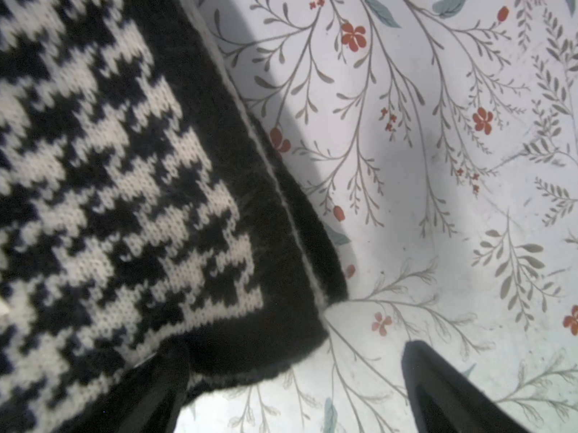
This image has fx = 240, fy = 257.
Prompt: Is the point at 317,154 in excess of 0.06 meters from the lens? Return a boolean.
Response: true

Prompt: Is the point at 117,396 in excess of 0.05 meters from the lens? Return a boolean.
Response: true

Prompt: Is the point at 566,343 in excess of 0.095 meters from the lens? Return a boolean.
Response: true

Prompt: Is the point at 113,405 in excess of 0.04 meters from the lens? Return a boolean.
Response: true

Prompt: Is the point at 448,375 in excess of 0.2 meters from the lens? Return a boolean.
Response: false

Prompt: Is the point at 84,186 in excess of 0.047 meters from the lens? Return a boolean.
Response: true

